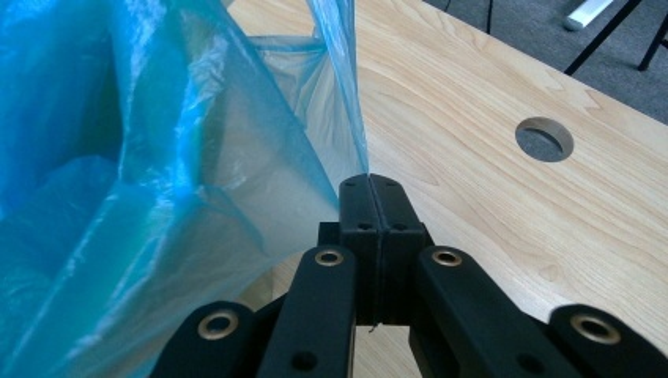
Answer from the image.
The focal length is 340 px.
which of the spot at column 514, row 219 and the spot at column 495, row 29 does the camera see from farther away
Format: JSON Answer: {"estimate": "spot at column 495, row 29"}
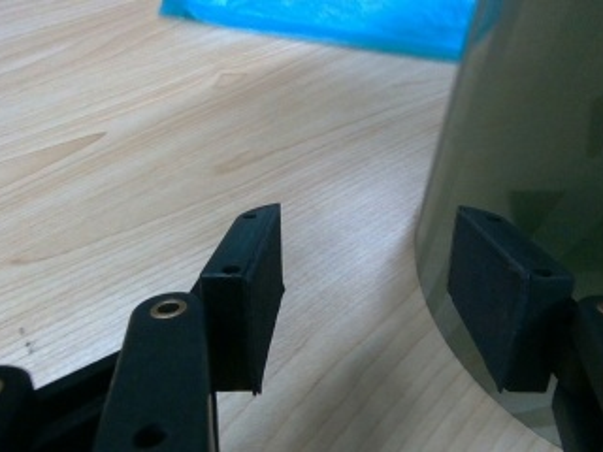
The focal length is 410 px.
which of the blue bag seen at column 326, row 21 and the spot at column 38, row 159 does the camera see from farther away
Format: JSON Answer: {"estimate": "blue bag seen at column 326, row 21"}
